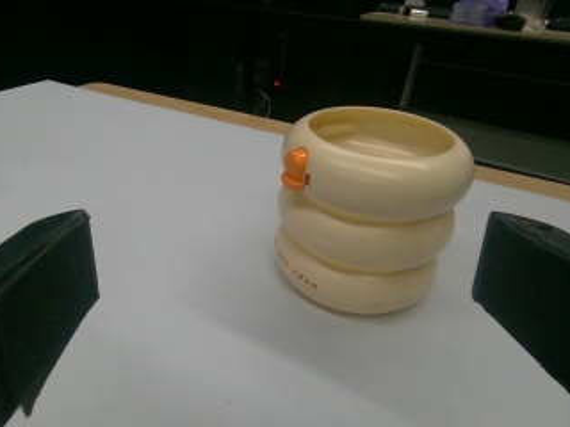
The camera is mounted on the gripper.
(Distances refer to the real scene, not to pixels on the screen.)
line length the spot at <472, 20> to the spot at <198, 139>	1018 mm
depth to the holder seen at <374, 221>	195 mm
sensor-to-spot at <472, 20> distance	1116 mm
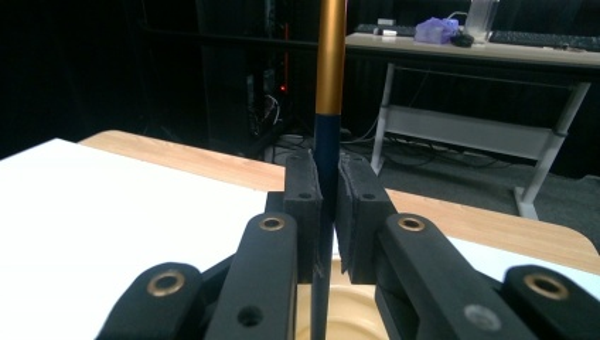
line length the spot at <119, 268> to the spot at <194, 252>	70 mm
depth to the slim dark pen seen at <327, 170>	98 mm
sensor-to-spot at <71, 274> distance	290 mm
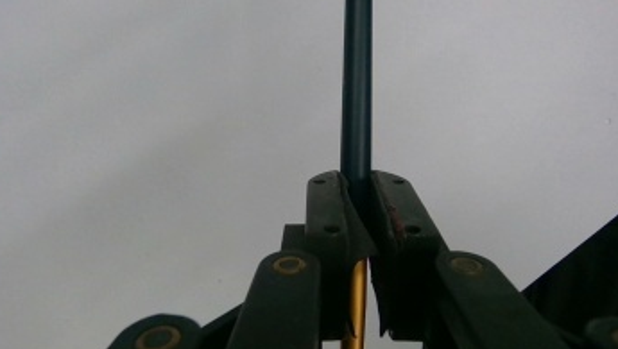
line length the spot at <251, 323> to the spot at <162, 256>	184 mm
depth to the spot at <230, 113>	223 mm
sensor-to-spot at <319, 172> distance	231 mm
